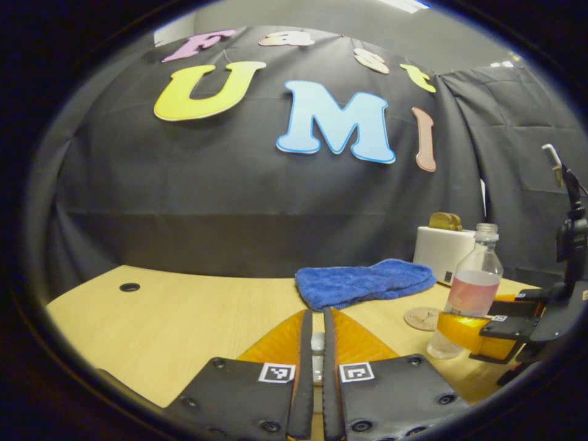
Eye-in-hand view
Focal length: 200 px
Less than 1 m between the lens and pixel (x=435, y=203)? yes
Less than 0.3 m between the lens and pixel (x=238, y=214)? no
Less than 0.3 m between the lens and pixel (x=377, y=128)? no
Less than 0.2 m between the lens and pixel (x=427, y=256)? no
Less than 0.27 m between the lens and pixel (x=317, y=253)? no
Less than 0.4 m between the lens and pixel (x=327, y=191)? no
